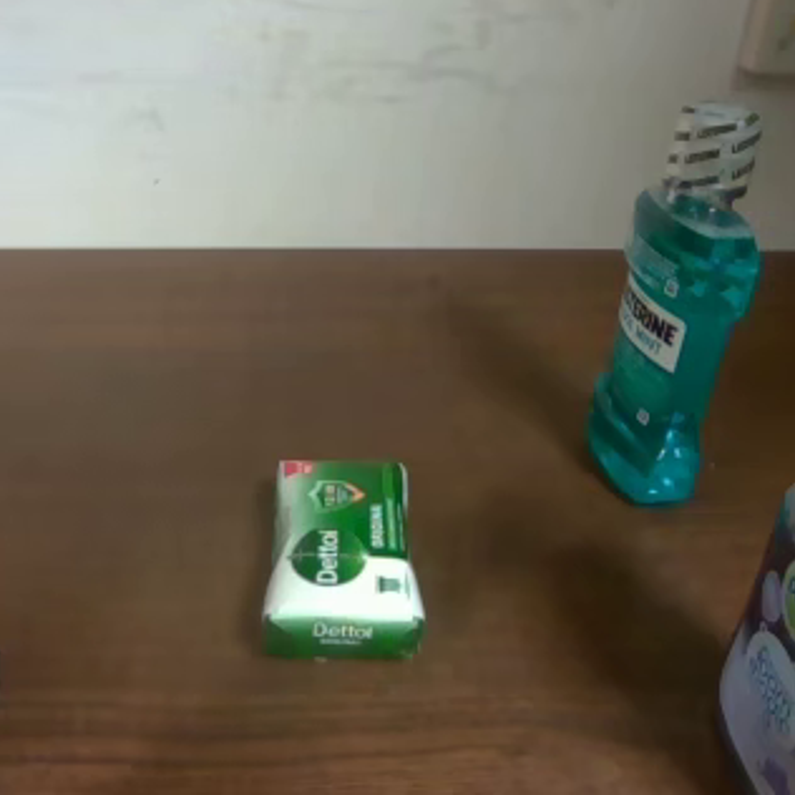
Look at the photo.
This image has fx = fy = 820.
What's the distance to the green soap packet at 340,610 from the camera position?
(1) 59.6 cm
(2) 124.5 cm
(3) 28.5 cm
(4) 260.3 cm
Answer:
(3)
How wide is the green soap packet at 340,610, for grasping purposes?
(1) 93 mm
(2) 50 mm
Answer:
(2)
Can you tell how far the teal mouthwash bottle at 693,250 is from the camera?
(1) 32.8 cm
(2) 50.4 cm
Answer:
(1)
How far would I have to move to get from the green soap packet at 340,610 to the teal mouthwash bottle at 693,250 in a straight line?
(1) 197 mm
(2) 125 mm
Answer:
(1)
